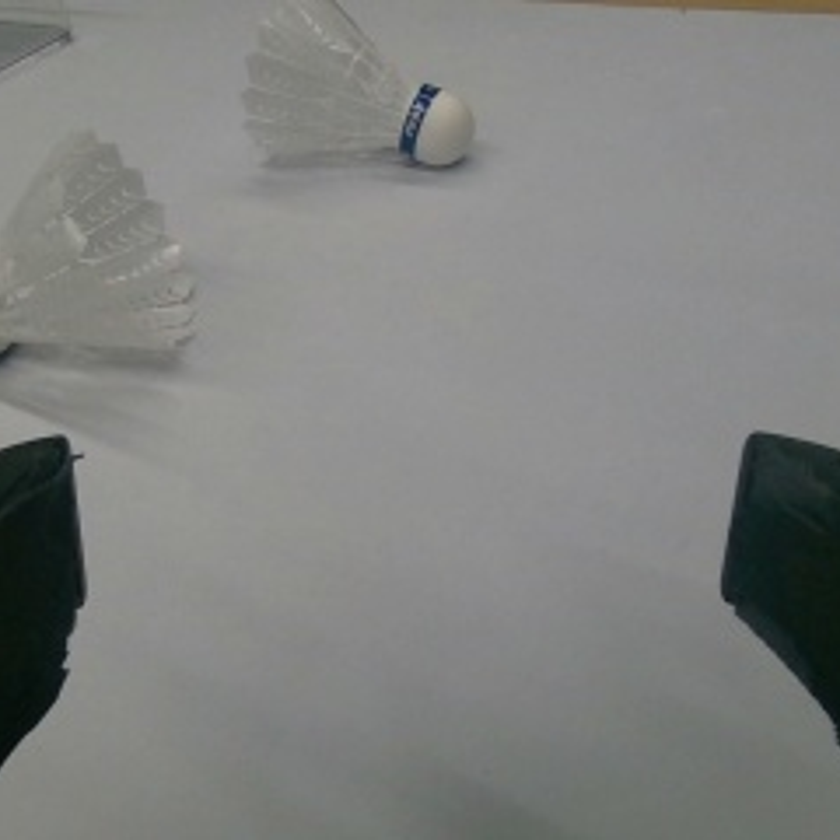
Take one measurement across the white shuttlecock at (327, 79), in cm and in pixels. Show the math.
Actual size: about 6.8 cm
Edge pixels: (251, 75), (440, 87)
Size in pixels = sqrt((440 - 251)^2 + (87 - 75)^2) = 189 px
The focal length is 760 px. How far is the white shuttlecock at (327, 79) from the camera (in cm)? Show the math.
Distance = focal length * actual size / size in pixels = 760 * 6.8 / 189 = 27.3 cm
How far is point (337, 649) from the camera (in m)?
0.154
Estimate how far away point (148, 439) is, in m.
0.204
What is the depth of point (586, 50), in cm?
35.0
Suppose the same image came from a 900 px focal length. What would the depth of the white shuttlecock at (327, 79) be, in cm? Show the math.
Distance = focal length * actual size / size in pixels = 900 * 6.8 / 189 = 32.4 cm
